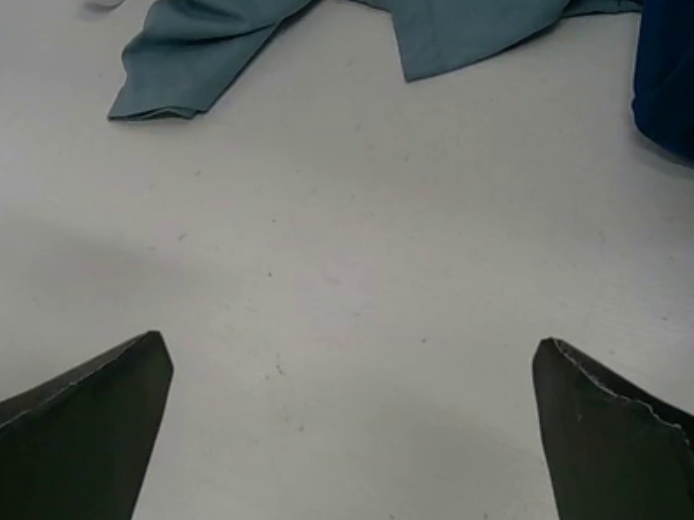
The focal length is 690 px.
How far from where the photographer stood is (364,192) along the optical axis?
38.6cm

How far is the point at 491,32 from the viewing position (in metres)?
0.404

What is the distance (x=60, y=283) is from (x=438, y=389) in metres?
0.243

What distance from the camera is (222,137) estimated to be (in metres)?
0.439

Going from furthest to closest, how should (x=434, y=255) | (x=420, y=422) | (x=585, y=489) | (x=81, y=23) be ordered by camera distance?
(x=81, y=23), (x=434, y=255), (x=420, y=422), (x=585, y=489)

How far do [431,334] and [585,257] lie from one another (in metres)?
0.083

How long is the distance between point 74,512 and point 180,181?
343mm

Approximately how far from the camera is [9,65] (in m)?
0.548

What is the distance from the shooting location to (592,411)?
0.361ft

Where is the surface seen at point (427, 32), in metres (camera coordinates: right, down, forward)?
(0.050, -0.139, 0.422)

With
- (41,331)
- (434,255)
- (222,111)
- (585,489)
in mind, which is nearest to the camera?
(585,489)

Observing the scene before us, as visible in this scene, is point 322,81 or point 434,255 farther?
point 322,81

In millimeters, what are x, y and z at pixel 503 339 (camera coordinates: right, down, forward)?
(74, 38, 321)

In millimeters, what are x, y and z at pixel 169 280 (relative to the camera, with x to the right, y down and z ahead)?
(-101, 12, 398)

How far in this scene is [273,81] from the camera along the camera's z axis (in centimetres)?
45.0

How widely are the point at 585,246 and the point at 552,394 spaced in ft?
0.691

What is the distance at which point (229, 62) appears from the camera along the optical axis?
1.495 feet

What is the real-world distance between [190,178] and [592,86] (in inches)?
9.54

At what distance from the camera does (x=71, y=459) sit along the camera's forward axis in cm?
10.5

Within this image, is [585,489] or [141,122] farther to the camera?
[141,122]

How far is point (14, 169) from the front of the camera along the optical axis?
1.595ft

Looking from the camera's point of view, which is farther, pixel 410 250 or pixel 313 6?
pixel 313 6

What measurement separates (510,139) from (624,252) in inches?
3.58
